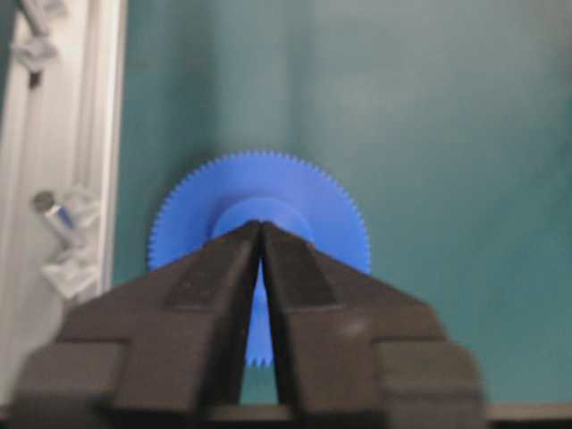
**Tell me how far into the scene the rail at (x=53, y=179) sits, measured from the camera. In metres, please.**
Roughly 0.294 m

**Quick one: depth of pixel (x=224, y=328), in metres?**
Roughly 0.099 m

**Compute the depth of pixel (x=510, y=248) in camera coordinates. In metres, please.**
Roughly 0.336 m

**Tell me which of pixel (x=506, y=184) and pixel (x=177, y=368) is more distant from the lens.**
Pixel (x=506, y=184)

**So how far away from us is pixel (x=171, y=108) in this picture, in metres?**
Roughly 0.343 m

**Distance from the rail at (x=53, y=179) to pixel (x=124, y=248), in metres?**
Roughly 0.053 m

